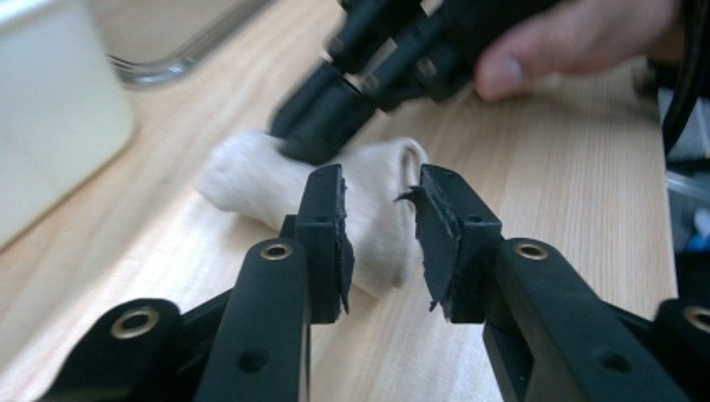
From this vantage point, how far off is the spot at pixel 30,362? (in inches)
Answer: Estimated at 5.0 inches.
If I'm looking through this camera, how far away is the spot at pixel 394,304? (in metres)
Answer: Looks like 0.149 metres.
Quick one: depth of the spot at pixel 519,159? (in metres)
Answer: That's 0.200 metres.
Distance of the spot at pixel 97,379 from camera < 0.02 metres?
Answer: No
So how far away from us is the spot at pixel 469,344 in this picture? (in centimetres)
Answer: It's about 14.2 centimetres away.
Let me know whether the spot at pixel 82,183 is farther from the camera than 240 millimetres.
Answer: No
